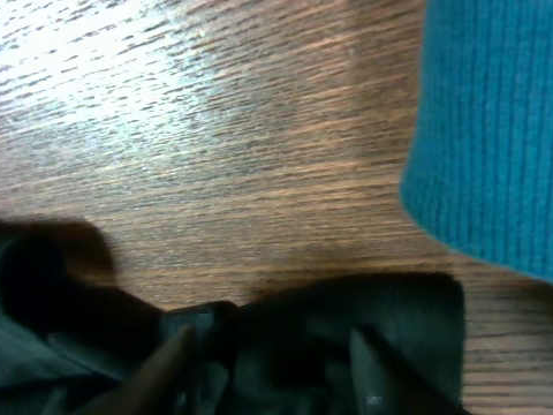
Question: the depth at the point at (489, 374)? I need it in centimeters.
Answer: about 9.6cm

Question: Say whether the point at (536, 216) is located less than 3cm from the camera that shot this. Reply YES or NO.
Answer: NO

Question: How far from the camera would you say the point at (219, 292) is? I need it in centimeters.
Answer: about 10.8cm

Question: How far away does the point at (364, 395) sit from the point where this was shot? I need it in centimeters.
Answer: about 8.2cm

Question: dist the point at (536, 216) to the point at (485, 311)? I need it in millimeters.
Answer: about 47mm

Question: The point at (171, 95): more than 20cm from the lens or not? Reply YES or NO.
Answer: NO

